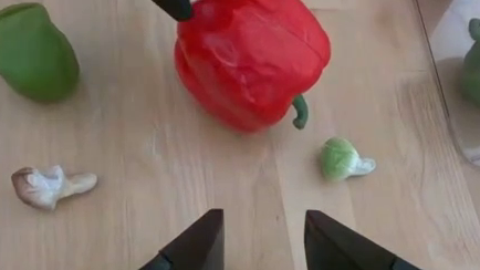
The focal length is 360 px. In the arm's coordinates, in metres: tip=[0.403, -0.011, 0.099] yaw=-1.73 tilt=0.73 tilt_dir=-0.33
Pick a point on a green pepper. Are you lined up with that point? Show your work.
Green pepper: at (29, 53)
Going straight down, the gripper lands at: (226, 257)
Offset right in the picture ≈ -0.111 m
Offset up in the picture ≈ 0.097 m
Picture right, in the arm's axes = (cos(yaw), sin(yaw)) = (cos(-1.73), sin(-1.73)) = (-0.159, -0.987)
Picture up, in the arm's axes = (-sin(yaw), cos(yaw)) = (0.987, -0.159)
Move = offset right × picture right + offset up × picture up = -0.111 × (-0.159, -0.987) + 0.097 × (0.987, -0.159) = (0.113, 0.094) m
Goal = tip + move = (0.403, -0.011) + (0.113, 0.094) = (0.516, 0.083) m
Distance to move = √(0.113² + 0.094²) = 0.147 m
Lined up (within 0.02 m)? 0.147 ≥ 0.02, so no
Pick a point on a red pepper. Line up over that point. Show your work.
Red pepper: at (252, 43)
Going straight down, the gripper lands at: (226, 257)
Offset right in the picture ≈ 0.003 m
Offset up in the picture ≈ 0.095 m
Picture right, in the arm's axes = (cos(yaw), sin(yaw)) = (cos(-1.73), sin(-1.73)) = (-0.159, -0.987)
Picture up, in the arm's axes = (-sin(yaw), cos(yaw)) = (0.987, -0.159)
Move = offset right × picture right + offset up × picture up = 0.003 × (-0.159, -0.987) + 0.095 × (0.987, -0.159) = (0.093, -0.018) m
Goal = tip + move = (0.403, -0.011) + (0.093, -0.018) = (0.496, -0.029) m
Distance to move = √(0.093² + (-0.018)²) = 0.095 m
Lined up before the move (within 0.02 m)? 0.095 ≥ 0.02, so no
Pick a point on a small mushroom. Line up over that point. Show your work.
Small mushroom: at (41, 187)
Going straight down, the gripper lands at: (226, 257)
Offset right in the picture ≈ -0.098 m
Offset up in the picture ≈ 0.030 m
Picture right, in the arm's axes = (cos(yaw), sin(yaw)) = (cos(-1.73), sin(-1.73)) = (-0.159, -0.987)
Picture up, in the arm's axes = (-sin(yaw), cos(yaw)) = (0.987, -0.159)
Move = offset right × picture right + offset up × picture up = -0.098 × (-0.159, -0.987) + 0.030 × (0.987, -0.159) = (0.045, 0.092) m
Goal = tip + move = (0.403, -0.011) + (0.045, 0.092) = (0.448, 0.081) m
Distance to move = √(0.045² + 0.092²) = 0.102 m
Lined up before the move (within 0.02 m)? 0.102 ≥ 0.02, so no
